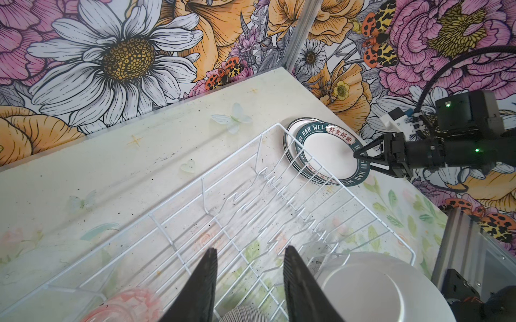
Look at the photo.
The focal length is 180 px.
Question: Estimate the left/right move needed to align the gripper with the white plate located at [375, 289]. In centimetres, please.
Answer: 18.0 centimetres to the right

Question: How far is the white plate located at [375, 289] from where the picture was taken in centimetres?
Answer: 26.1 centimetres

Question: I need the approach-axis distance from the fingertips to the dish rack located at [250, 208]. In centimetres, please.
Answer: 24.6 centimetres

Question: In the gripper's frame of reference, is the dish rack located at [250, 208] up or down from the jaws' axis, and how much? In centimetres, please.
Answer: 19.0 centimetres down

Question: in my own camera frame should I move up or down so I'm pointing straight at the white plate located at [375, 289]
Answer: down

